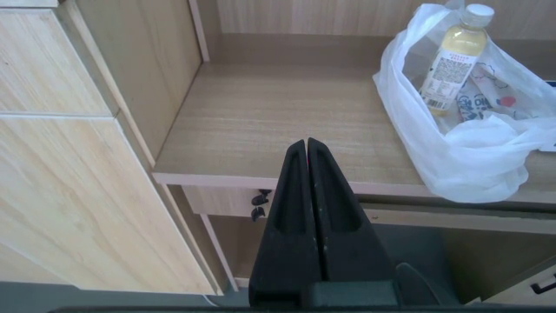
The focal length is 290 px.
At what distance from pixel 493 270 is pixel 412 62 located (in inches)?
27.18

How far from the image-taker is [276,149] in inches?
18.22

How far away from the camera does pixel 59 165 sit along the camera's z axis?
426 millimetres

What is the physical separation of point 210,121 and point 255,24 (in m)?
0.34

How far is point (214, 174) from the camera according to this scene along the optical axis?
1.410 feet

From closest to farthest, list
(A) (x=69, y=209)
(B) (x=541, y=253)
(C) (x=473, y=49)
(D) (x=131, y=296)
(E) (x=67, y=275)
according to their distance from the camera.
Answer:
(C) (x=473, y=49) < (A) (x=69, y=209) < (B) (x=541, y=253) < (E) (x=67, y=275) < (D) (x=131, y=296)

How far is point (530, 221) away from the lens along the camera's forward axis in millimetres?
510

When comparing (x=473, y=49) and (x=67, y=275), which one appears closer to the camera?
(x=473, y=49)

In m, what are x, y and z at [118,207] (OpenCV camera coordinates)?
(-0.289, 0.083, 0.512)

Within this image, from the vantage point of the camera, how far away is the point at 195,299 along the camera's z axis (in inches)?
38.20

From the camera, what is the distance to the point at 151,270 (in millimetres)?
756

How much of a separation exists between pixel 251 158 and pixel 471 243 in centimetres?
85.3

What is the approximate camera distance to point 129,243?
0.63m

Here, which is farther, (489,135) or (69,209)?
(69,209)

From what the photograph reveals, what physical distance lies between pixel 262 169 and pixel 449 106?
358 millimetres

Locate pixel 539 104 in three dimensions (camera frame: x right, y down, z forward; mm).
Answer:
(401, -87, 443)

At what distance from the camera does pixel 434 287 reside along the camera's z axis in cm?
101.2

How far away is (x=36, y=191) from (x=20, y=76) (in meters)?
0.26

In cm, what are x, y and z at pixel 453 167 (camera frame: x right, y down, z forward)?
(21.7, 0.8, 35.7)

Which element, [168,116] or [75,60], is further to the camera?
[168,116]

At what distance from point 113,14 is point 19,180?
1.091 ft

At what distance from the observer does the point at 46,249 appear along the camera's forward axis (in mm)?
677

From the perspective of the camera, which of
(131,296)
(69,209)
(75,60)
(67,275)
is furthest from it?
(131,296)
